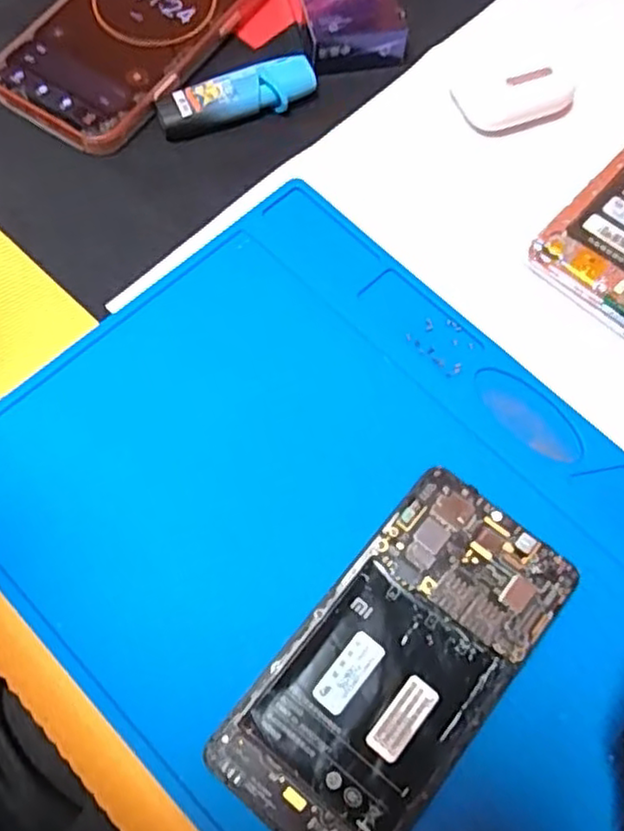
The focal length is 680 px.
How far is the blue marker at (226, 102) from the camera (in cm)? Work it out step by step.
Edge pixels: (157, 117), (316, 75)
Real size across the view ≈ 8.5 cm
Size in the image = √((316 - 157)² + (117 - 75)²) = 164 px
Distance from the camera = focal length × real size / size in the image = 680 × 8.5 / 164 = 35.2 cm
